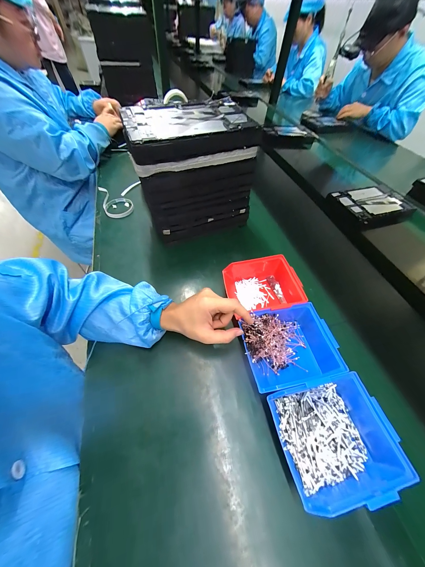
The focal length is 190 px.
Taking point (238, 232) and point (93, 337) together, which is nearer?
point (93, 337)

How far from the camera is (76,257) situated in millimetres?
966

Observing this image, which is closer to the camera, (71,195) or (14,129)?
(14,129)

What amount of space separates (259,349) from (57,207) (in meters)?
0.92

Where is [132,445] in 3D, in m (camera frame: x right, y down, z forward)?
(-0.119, 0.240, 0.289)

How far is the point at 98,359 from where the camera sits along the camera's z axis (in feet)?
1.16

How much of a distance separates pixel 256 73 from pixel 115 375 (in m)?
2.38

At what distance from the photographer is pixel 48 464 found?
0.28 m

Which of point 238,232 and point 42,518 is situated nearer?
point 42,518

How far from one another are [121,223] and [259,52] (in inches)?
81.68

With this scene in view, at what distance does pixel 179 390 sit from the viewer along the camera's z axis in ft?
1.08

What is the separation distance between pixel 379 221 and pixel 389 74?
2.912ft

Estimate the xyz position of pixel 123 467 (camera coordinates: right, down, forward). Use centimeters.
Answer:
(-12.6, 25.9, 27.5)

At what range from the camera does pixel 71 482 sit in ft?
0.94

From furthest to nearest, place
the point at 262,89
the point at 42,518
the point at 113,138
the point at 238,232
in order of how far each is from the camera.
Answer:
the point at 262,89
the point at 113,138
the point at 238,232
the point at 42,518

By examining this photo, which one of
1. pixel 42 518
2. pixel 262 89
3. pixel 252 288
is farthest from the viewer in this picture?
pixel 262 89

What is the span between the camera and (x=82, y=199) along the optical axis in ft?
2.62

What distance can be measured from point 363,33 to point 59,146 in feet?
4.40

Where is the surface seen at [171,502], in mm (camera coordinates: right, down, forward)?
(-55, 291, 258)

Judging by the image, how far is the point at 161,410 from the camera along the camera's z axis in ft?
1.03

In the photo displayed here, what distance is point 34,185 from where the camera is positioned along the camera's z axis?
722 mm

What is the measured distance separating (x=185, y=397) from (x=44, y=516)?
8.54 inches

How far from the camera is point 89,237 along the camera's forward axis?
839mm
